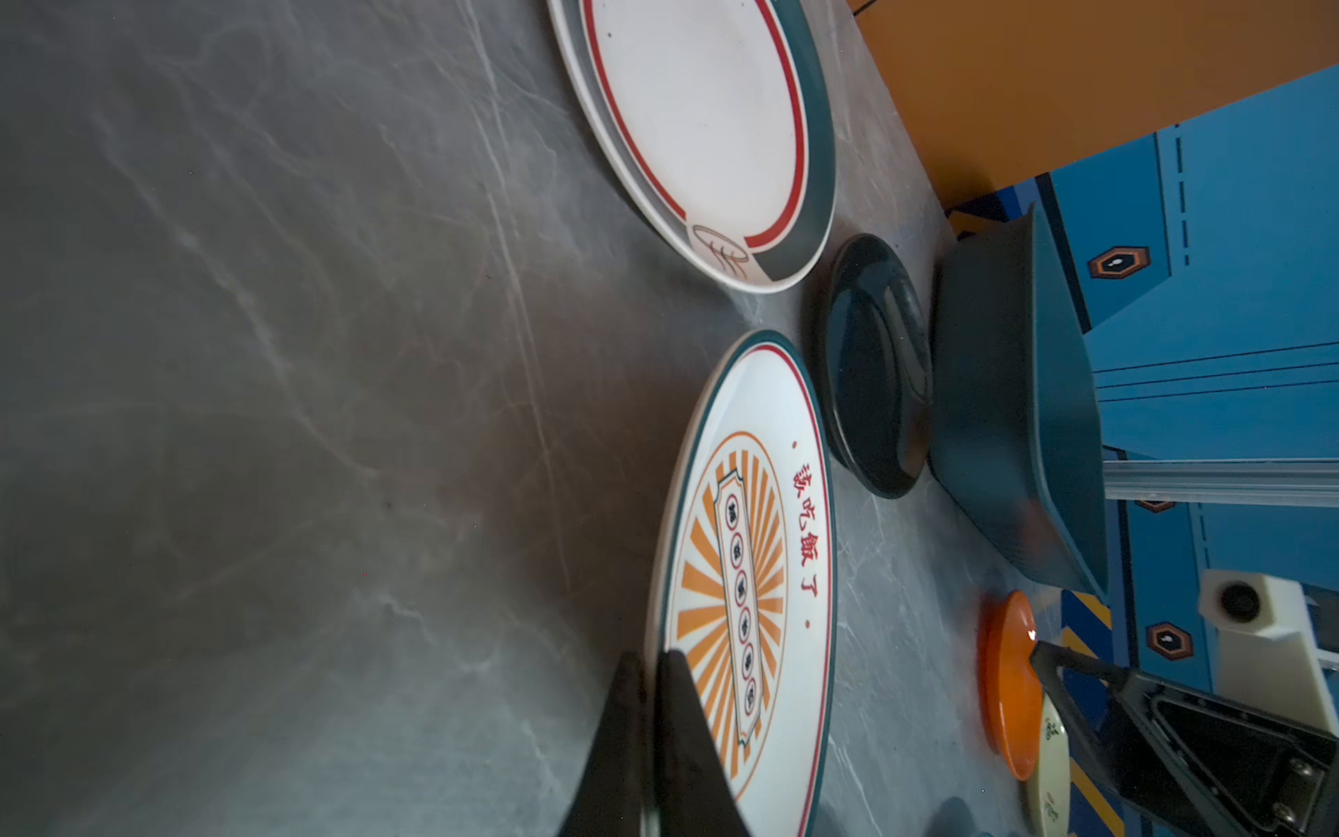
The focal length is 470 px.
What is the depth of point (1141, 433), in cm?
67.2
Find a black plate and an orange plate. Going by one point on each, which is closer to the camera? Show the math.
Black plate: pixel (872, 341), depth ≈ 30.9 cm
Orange plate: pixel (1020, 719), depth ≈ 45.3 cm
Depths: 30.9 < 45.3
Answer: black plate
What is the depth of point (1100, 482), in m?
0.531
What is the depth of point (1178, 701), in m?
0.229
